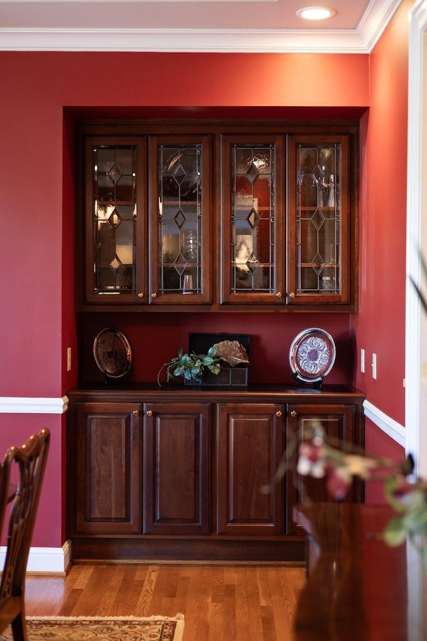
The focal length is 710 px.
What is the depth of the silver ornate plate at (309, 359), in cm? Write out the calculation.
Edges: (312, 327), (312, 383)
Real size ≈ 32.3 cm
Size in the image = 383 - 327 = 56 px
Depth = focal length × real size / size in the image = 710 × 32.3 / 56 = 409.5 cm
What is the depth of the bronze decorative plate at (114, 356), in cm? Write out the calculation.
Edges: (112, 328), (112, 378)
Real size ≈ 30.4 cm
Size in the image = 378 - 328 = 50 px
Depth = focal length × real size / size in the image = 710 × 30.4 / 50 = 431.7 cm
